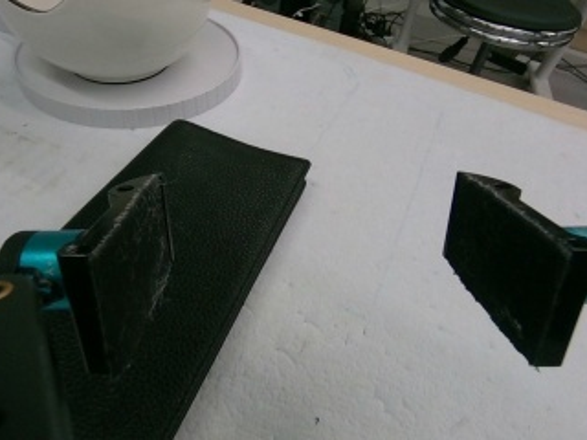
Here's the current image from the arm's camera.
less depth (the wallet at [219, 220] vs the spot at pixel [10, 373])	The spot at pixel [10, 373].
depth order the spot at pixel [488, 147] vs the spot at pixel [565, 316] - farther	The spot at pixel [488, 147].
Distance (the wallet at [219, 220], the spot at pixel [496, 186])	13.0 cm.
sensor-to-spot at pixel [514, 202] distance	9.3 cm.
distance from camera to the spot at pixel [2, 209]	20.5 cm.
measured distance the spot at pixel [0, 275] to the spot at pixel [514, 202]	10.7 cm.
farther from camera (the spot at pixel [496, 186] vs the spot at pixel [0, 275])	The spot at pixel [496, 186].
